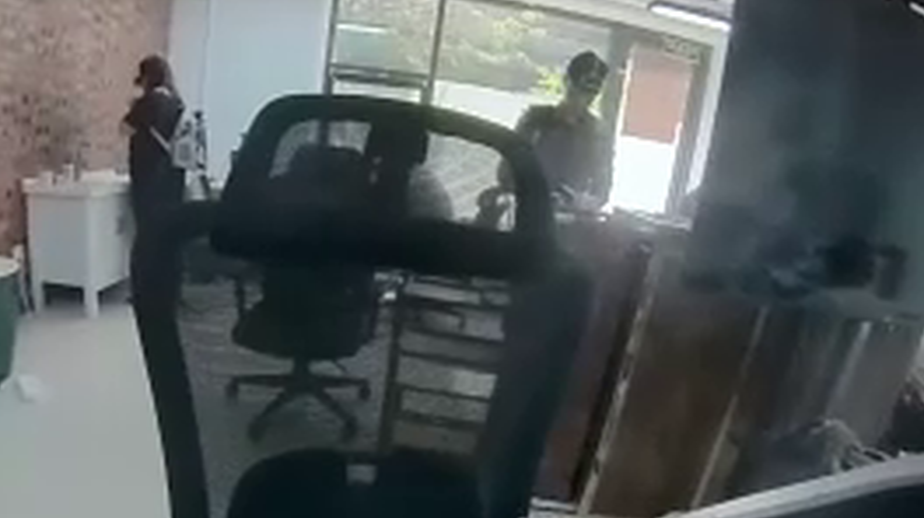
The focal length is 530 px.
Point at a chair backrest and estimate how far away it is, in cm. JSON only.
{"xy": [390, 477], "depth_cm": 59.5}
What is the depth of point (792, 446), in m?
1.12
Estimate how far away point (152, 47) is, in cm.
371.6
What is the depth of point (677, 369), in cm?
134.9
